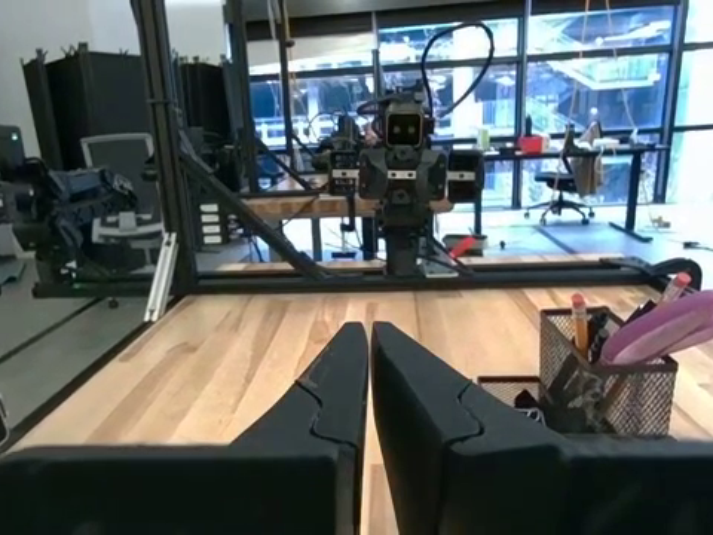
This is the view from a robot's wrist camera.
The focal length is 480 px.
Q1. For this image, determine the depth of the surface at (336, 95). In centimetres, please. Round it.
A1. Approximately 357 cm

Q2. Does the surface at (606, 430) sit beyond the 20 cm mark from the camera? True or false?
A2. True

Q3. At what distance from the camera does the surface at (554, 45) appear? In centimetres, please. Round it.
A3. Approximately 383 cm

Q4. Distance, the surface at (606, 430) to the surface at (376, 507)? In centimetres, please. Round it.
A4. Approximately 16 cm

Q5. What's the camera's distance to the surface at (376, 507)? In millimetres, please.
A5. Approximately 330 mm

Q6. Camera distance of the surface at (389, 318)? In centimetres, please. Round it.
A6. Approximately 65 cm

